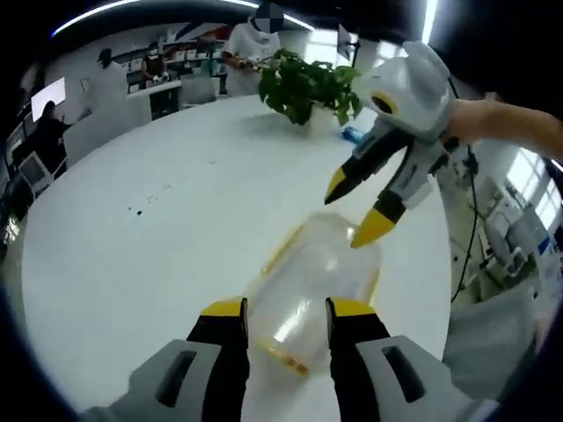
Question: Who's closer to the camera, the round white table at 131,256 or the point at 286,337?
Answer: I'd say the point at 286,337.

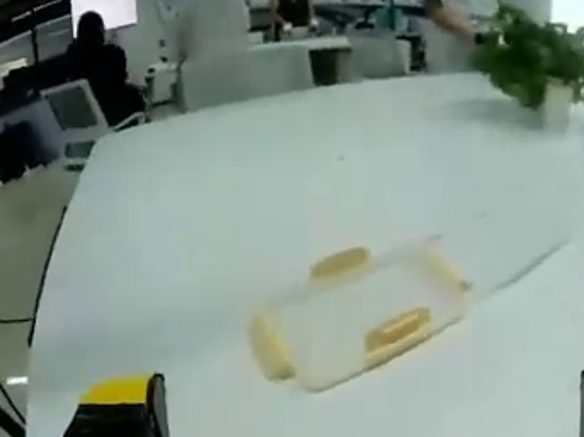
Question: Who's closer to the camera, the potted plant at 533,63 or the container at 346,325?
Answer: I'd say the container.

